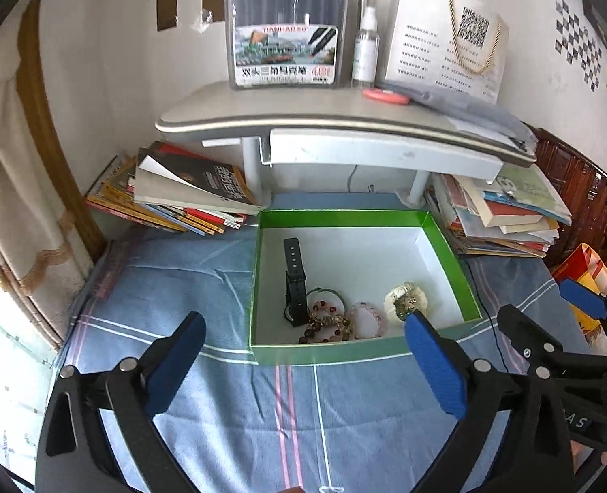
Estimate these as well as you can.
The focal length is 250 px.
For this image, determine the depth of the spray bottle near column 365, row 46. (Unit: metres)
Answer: 0.237
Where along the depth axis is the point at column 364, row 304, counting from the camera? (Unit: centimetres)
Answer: 33.4
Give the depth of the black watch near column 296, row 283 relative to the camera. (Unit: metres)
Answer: 0.285
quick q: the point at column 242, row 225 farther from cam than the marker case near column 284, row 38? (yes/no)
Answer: Yes
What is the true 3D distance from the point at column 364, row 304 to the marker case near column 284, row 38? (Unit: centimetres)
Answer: 36.0
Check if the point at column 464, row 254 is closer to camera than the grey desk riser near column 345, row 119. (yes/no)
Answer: No
